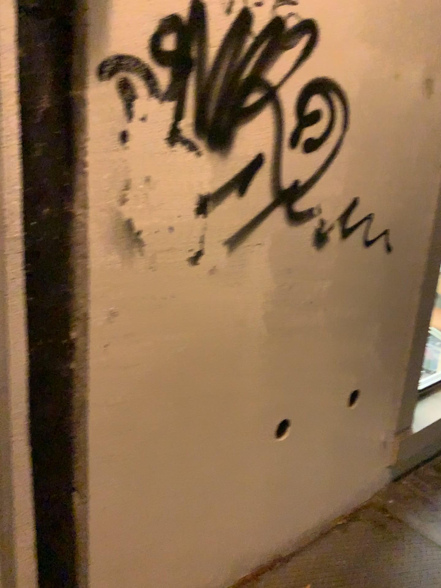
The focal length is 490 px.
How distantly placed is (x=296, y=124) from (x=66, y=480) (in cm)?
102

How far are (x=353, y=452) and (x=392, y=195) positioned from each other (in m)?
0.99

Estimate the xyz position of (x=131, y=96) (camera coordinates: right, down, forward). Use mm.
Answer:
(-172, -371, 952)

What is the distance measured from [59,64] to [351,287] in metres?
1.10

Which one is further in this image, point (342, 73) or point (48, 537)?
point (342, 73)

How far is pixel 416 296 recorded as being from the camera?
193 cm

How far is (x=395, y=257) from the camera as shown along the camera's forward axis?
1753 millimetres

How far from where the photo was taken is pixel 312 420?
1.65m

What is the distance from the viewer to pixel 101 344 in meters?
1.05

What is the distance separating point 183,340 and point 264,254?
0.31 m

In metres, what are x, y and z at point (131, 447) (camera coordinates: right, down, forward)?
(-0.21, 0.38, 1.16)

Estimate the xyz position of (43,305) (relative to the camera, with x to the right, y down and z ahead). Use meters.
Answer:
(-0.35, 0.04, 0.96)

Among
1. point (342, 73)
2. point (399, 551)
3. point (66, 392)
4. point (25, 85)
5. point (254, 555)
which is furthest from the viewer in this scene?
point (399, 551)

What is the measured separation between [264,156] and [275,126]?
0.08 metres

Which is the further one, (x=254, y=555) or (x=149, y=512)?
(x=254, y=555)

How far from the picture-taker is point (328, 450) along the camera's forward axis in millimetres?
1776

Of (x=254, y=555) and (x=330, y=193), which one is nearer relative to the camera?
(x=330, y=193)

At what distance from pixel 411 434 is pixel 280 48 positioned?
5.74 feet

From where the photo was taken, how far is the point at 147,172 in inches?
40.0

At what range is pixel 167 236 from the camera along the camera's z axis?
108 cm

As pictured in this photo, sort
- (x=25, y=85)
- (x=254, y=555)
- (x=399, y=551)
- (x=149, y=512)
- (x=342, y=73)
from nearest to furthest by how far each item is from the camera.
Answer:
(x=25, y=85), (x=149, y=512), (x=342, y=73), (x=254, y=555), (x=399, y=551)

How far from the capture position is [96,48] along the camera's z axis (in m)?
0.92

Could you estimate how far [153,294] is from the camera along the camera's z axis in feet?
3.62
